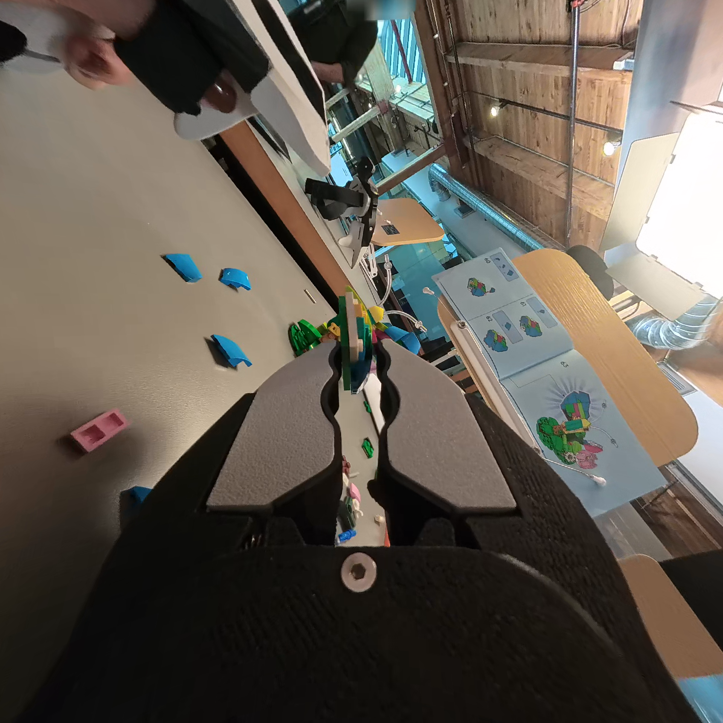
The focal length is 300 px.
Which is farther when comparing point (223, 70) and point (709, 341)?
point (709, 341)

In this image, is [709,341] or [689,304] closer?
[689,304]

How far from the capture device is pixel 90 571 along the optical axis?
0.273 feet

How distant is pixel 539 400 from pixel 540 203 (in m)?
5.44

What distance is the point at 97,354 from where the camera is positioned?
0.11m

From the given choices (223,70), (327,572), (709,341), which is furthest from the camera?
(709,341)

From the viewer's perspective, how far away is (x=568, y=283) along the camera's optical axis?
469 mm

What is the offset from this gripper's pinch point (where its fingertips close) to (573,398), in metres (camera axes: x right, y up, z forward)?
(0.285, -0.057, 0.263)

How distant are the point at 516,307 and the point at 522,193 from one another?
5.68m

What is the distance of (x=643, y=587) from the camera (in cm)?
114.7

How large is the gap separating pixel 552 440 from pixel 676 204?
544mm

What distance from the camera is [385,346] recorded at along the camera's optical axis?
0.390 ft

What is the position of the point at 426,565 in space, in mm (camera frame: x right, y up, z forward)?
(11, -34, 51)

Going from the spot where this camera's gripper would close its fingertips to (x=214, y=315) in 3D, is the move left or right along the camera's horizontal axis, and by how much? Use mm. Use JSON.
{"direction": "left", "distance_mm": 93}

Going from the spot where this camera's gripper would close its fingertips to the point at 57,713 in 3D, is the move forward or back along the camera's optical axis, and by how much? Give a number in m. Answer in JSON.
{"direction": "back", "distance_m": 0.105}

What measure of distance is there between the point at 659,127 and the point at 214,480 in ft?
9.13

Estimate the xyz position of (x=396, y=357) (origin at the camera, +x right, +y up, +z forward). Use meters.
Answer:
(0.013, 0.001, 0.112)

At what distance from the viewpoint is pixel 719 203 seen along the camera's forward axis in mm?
500

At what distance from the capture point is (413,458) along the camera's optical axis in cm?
7.4

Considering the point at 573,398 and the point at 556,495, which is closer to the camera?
the point at 556,495

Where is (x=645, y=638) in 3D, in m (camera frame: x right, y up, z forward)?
(0.043, -0.042, 0.046)

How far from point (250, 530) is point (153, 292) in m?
0.14

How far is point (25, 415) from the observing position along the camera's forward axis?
8.6 centimetres

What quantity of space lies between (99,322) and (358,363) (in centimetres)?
10.3

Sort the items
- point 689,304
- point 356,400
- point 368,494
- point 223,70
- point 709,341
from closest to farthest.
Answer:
point 223,70 → point 368,494 → point 356,400 → point 689,304 → point 709,341

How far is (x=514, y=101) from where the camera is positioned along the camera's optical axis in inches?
162.80

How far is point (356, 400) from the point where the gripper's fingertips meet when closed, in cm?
24.3
